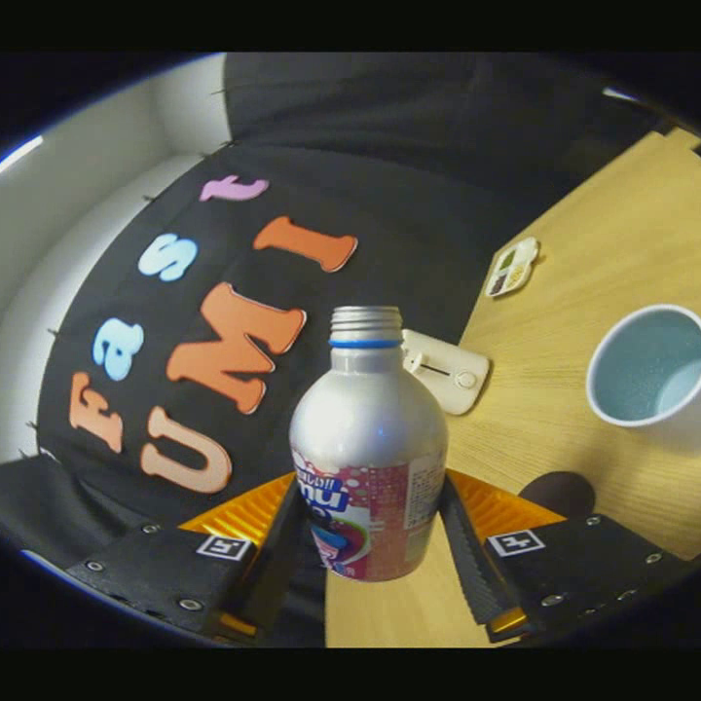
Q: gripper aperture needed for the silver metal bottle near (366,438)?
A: Roughly 5.7 centimeters.
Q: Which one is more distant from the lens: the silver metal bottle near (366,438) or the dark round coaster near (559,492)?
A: The dark round coaster.
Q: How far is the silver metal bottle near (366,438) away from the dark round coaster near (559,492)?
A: Roughly 22.1 centimeters.
